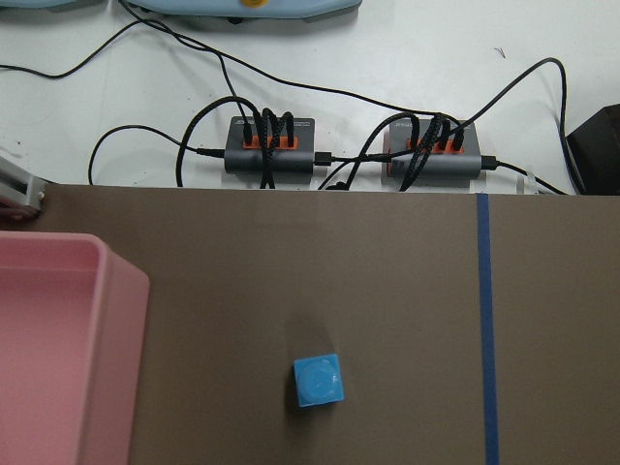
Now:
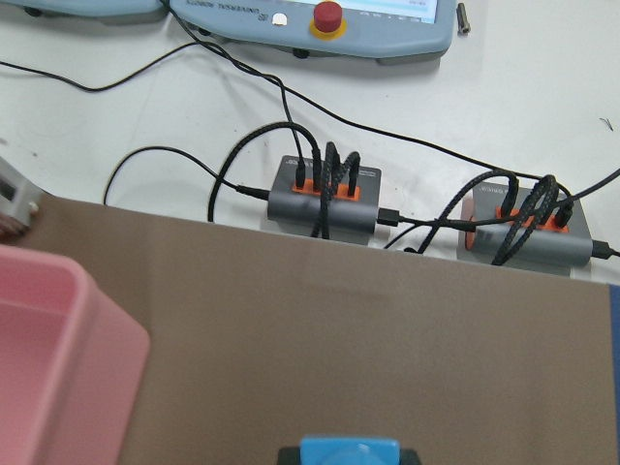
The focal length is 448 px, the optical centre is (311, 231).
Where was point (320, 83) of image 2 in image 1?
[255, 45]
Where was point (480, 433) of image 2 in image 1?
[388, 308]
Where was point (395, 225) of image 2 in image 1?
[329, 164]
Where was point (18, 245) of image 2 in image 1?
[38, 226]
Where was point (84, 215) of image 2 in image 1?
[82, 195]
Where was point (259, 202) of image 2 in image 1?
[217, 160]
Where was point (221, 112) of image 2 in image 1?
[173, 83]
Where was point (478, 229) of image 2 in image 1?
[393, 159]
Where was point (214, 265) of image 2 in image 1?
[188, 219]
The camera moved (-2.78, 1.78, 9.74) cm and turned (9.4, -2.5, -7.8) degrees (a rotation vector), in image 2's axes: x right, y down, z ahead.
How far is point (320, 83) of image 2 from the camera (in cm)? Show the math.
In image 1: (255, 45)
Lens distortion: small
With the camera's turn undone = (255, 45) rotated by (-9.4, 2.5, 7.8) degrees = (297, 122)
Shift in y = 122 - 83 = 39 px
Pixels from centre = 122 - 231 = -109 px
Depth = (focal length * move down - pixels from centre * move ahead) / shift = (448 * 1.78 - (-109) * 9.74) / 39 = (797.44 - (-1061.66)) / 39 = 1859.1 / 39 = 47.7 cm
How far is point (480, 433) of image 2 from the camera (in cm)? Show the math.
In image 1: (388, 308)
Lens distortion: small
With the camera's turn undone = (388, 308) rotated by (-9.4, 2.5, 7.8) degrees = (395, 399)
Shift in x = 395 - 480 = -85 px
Pixels from centre = 395 - 311 = 84 px
Depth = (focal length * move right - pixels from centre * move ahead) / shift = (448 * (-2.78) - 84 * 9.74) / (-85) = (-1245.44 - 818.16) / (-85) = -2063.6 / (-85) = 24.3 cm
